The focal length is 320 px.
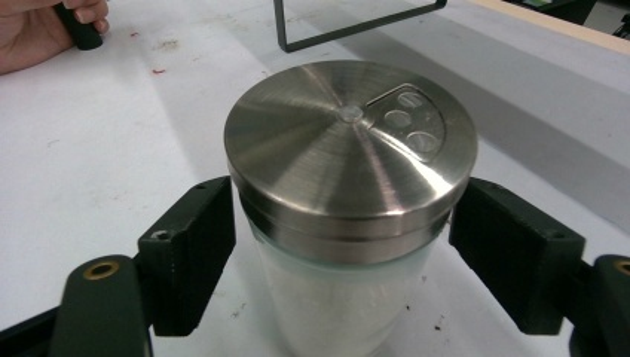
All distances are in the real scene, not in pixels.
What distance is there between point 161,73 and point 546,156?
0.984 feet

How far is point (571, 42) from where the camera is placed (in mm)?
302

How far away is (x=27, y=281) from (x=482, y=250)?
194 millimetres

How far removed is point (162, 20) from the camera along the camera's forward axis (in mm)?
367

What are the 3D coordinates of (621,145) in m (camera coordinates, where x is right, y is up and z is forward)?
(0.195, 0.021, 0.203)

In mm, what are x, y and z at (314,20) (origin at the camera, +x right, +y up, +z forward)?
(-1, 173, 353)

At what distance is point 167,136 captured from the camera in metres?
0.221

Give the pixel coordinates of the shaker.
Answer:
[349,170]

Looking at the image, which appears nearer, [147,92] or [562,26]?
[147,92]

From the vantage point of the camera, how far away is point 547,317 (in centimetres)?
6.8

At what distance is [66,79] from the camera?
280 mm

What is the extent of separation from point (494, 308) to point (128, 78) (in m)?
0.311

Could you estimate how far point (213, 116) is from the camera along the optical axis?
23.5 cm

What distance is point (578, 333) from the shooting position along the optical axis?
61 mm

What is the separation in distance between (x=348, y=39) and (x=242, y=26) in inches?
4.64

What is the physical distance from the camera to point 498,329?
131 millimetres

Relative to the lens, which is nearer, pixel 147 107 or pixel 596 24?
pixel 147 107

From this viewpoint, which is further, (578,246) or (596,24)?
(596,24)
